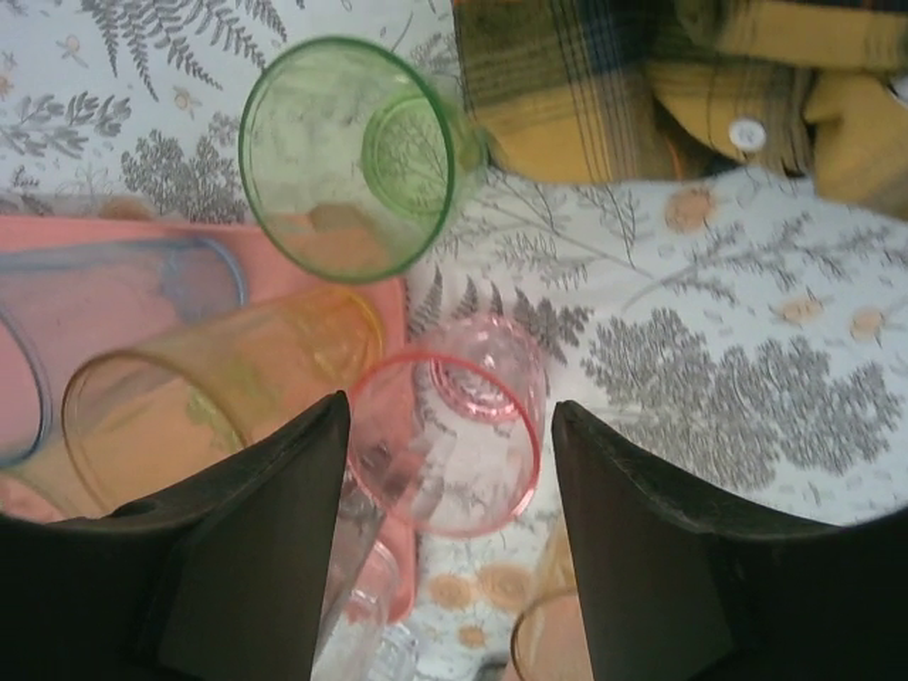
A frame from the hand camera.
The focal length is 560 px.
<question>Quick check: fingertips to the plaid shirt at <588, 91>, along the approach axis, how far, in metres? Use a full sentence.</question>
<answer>The forward distance from the fingertips along the approach axis to the plaid shirt at <588, 91> is 0.108m.</answer>
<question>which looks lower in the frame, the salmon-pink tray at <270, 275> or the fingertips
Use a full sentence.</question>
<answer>In the frame, the fingertips appear lower than the salmon-pink tray at <270, 275>.</answer>
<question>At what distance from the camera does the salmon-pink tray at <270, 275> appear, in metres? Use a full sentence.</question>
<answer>The camera sees the salmon-pink tray at a depth of 0.321m.</answer>
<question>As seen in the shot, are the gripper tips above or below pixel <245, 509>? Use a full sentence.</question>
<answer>In the shot, the gripper tips are above pixel <245, 509>.</answer>
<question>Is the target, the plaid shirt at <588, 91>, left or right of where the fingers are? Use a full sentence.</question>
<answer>To grasp the plaid shirt at <588, 91>, the jaws have to slide right.</answer>
